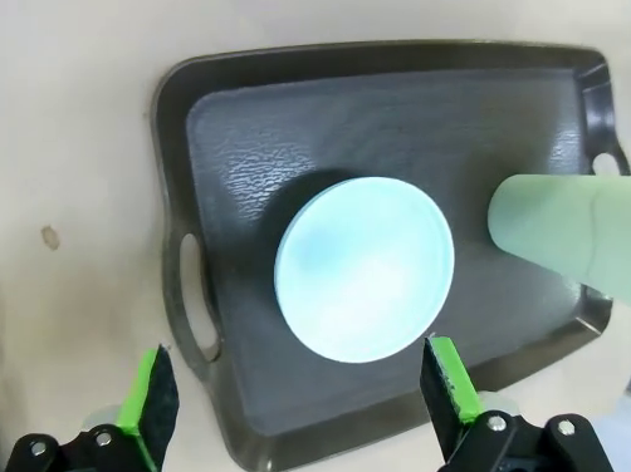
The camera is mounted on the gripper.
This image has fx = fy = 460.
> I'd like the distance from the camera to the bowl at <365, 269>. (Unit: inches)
That's 10.4 inches.
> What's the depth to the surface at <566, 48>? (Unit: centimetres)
Looks like 32.5 centimetres.
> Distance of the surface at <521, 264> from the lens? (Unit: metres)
Looks like 0.373 metres.
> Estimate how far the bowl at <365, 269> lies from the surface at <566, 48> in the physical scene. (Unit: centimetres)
I'd say 26.4 centimetres.
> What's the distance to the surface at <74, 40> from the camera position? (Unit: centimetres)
Its depth is about 24.0 centimetres.
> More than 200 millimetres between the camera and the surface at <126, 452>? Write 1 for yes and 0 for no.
0
